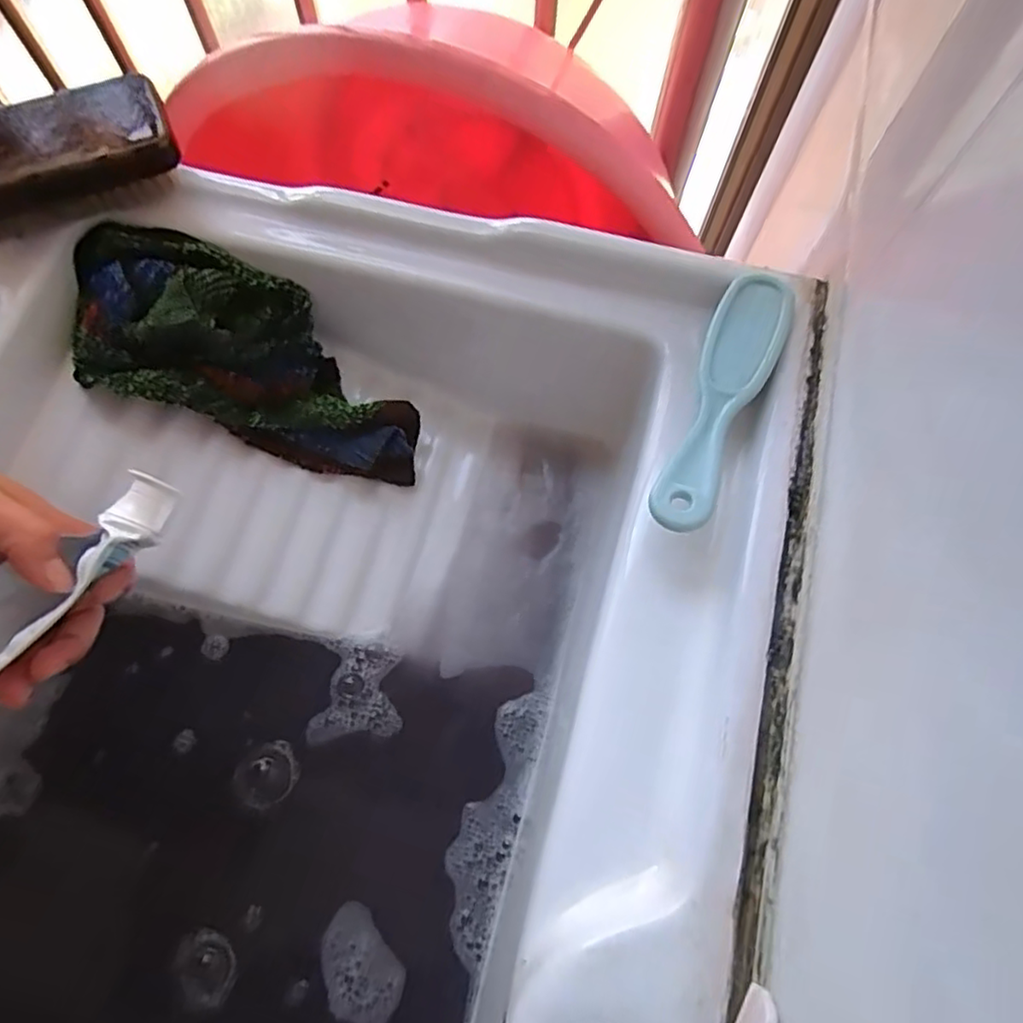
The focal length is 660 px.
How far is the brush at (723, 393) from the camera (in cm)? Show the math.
Edge pixels: (770, 274), (669, 530)
Actual size across the view ≈ 14.4 cm
Apparent size = sqrt((770 - 669)^2 + (530 - 274)^2) = 275 px
Distance from the camera = focal length * actual size / apparent size = 660 * 14.4 / 275 = 34.6 cm
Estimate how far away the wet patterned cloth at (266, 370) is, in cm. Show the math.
Edge pixels: (77, 289), (419, 415)
Actual size across the view ≈ 23.5 cm
Apparent size = sqrt((419 - 77)^2 + (415 - 289)^2) = 364 px
Distance from the camera = focal length * actual size / apparent size = 660 * 23.5 / 364 = 42.6 cm
